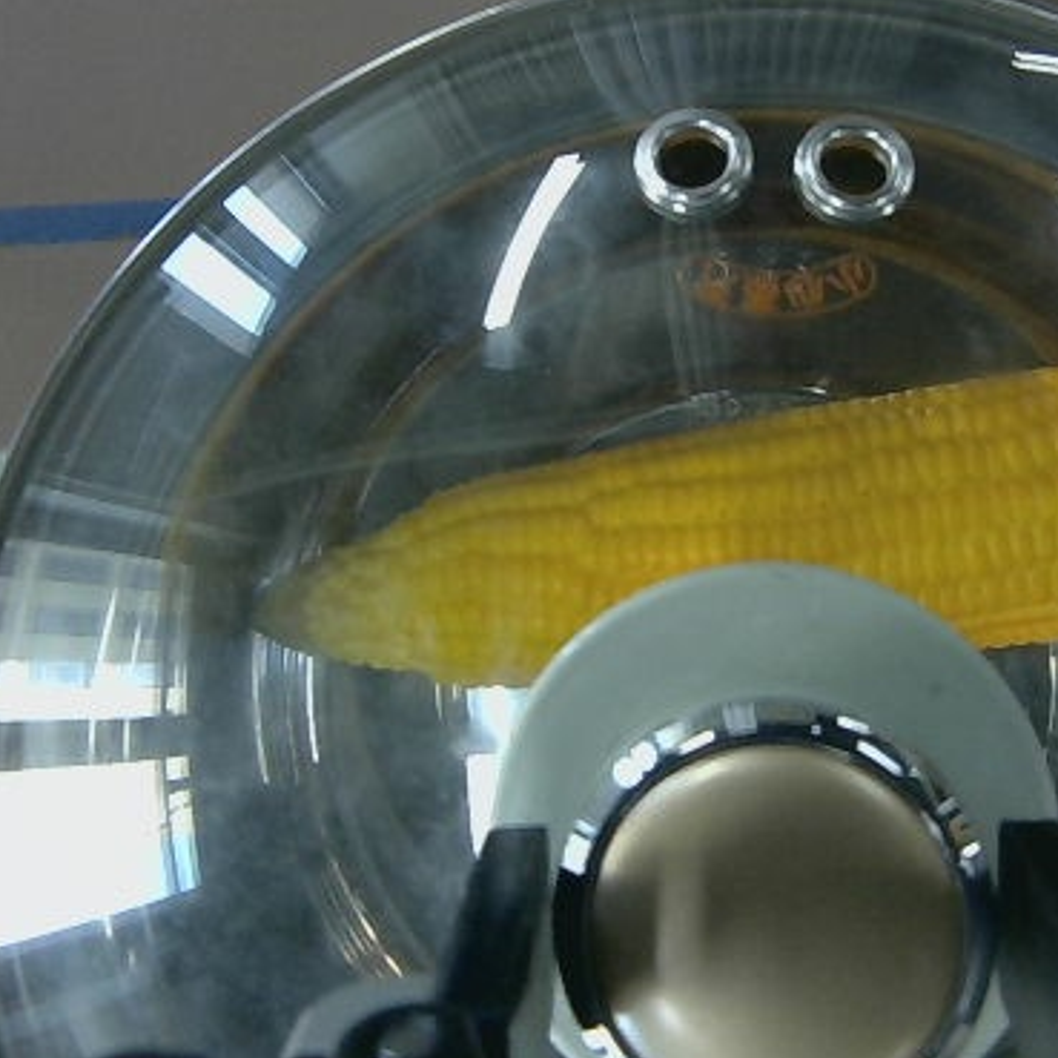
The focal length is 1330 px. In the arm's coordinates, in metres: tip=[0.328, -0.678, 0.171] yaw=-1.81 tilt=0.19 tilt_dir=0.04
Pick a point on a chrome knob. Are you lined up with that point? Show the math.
Chrome knob: at (775, 907)
Where the gripper would land: (772, 893)
Offset right in the image ≈ 0.000 m
Offset up in the image ≈ 0.004 m
Image right, in the arm's axes = (cos(yaw), sin(yaw)) = (cos(-1.81), sin(-1.81)) = (-0.237, -0.972)
Image up, in the arm's axes = (-sin(yaw), cos(yaw)) = (0.972, -0.237)
Move = offset right * image right + offset up * image up = 0.000 * (-0.237, -0.972) + 0.004 * (0.972, -0.237) = (0.004, -0.001) m
Goal = tip + move = (0.328, -0.678) + (0.004, -0.001) = (0.332, -0.679) m
Length of the move = sqrt(0.004^2 + (-0.001)^2) = 0.004 m
Lined up (within 0.02 m)? 0.004 < 0.02, so yes
